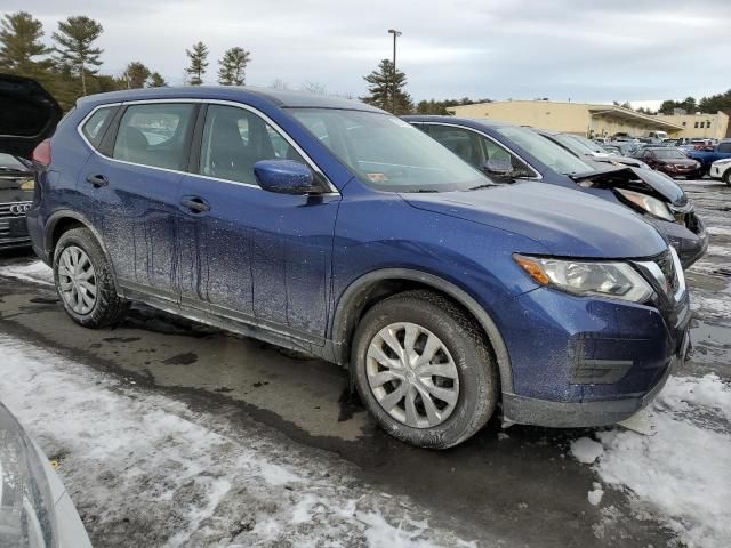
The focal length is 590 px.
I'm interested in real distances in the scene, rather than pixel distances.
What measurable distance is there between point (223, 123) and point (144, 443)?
188 cm

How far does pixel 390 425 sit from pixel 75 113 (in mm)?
3367

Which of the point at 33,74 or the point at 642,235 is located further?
the point at 33,74

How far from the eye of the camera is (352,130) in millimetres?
3545

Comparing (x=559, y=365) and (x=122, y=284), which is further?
(x=122, y=284)

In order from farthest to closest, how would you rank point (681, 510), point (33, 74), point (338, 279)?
1. point (33, 74)
2. point (338, 279)
3. point (681, 510)

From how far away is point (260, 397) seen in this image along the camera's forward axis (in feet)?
11.1

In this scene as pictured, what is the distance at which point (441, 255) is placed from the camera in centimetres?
261

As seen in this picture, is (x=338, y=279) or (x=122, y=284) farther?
(x=122, y=284)

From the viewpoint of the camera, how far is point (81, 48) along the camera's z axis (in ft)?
189

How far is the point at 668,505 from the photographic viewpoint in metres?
2.46

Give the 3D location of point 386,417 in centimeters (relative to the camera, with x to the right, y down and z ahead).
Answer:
(11, 72, 293)

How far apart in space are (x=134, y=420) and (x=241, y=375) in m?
0.79

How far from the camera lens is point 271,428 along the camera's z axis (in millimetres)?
3043

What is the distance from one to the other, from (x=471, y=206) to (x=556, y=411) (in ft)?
3.29

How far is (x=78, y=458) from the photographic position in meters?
2.69

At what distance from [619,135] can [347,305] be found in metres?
59.3

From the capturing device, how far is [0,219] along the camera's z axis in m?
6.43

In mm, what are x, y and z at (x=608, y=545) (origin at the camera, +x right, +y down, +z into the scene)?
(928, 1037, 2238)

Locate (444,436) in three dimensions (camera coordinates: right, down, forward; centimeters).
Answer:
(37, 77, 276)

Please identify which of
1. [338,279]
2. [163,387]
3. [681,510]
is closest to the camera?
[681,510]

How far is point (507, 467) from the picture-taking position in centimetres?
276

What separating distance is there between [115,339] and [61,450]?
1.62 meters
